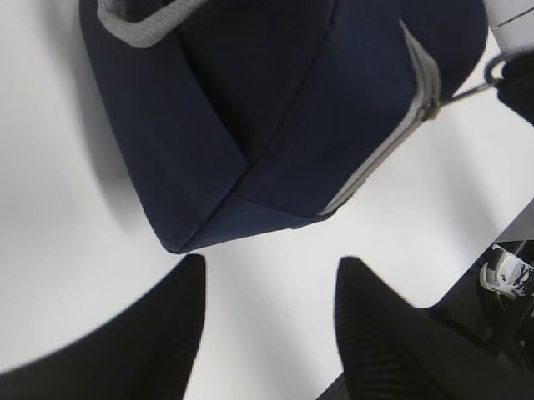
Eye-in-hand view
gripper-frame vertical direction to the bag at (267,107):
up
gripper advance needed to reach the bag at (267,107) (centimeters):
7.1
